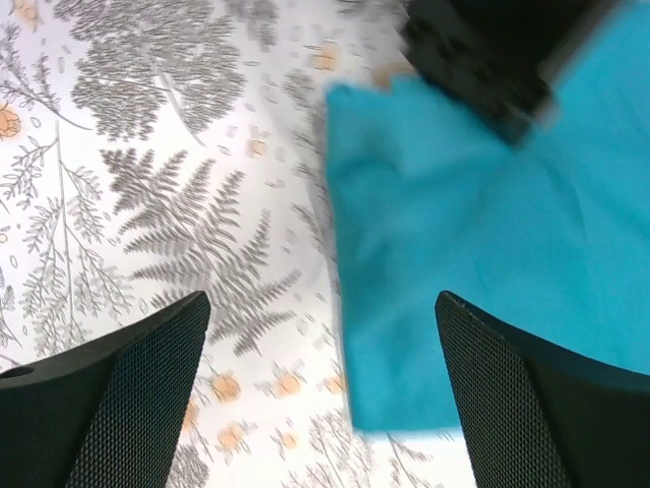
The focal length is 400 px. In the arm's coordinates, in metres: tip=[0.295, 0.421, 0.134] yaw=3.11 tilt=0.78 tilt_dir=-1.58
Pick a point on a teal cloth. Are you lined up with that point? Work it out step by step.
Teal cloth: at (533, 231)
Spot straight below the gripper: (327, 263)
Offset right in the image ≈ 0.120 m
Offset up in the image ≈ 0.023 m
Image right, in the arm's axes = (cos(yaw), sin(yaw)) = (cos(3.11), sin(3.11)) = (-1.000, 0.032)
Image up, in the arm's axes = (-sin(yaw), cos(yaw)) = (-0.032, -1.000)
Move = offset right · image right + offset up · image up = 0.120 · (-1.000, 0.032) + 0.023 · (-0.032, -1.000) = (-0.121, -0.019) m
Target = tip + move = (0.295, 0.421) + (-0.121, -0.019) = (0.174, 0.402) m
Distance to move = √((-0.121)² + (-0.019)²) = 0.122 m
Lined up (within 0.02 m)? 0.122 ≥ 0.02, so no
